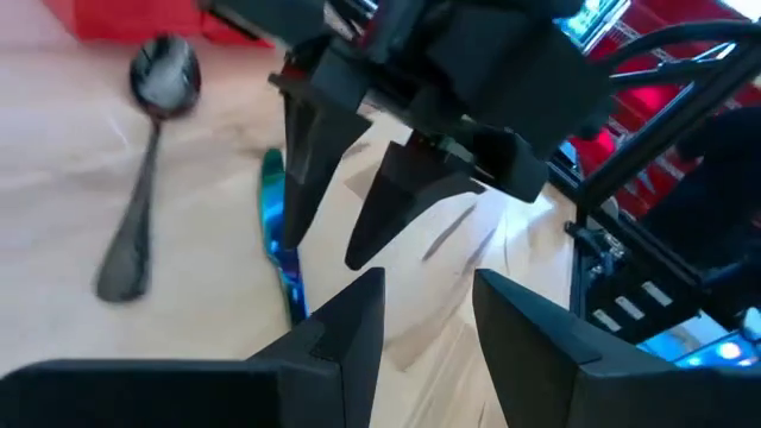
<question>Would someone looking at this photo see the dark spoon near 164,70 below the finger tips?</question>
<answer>No.</answer>
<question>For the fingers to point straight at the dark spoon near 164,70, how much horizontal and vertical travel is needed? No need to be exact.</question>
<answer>Go 6 inches to the left and 2 inches up.</answer>
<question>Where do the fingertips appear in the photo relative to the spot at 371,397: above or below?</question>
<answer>In the photo, the fingertips are above the spot at 371,397.</answer>
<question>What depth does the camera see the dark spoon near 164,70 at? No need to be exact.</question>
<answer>Close to 10 inches.</answer>
